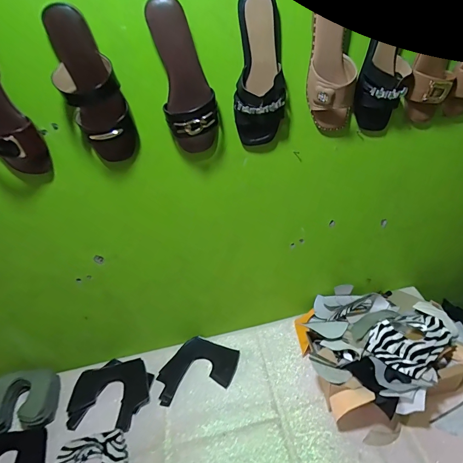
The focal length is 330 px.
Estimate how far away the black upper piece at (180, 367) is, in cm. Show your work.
Endpoints: (156, 379), (240, 353)
True span ≈ 23.2 cm
Apparent span = sqrt((240 - 156)^2 + (379 - 353)^2) = 88 px
Depth = focal length * true span / apparent span = 330 * 23.2 / 88 = 87.0 cm
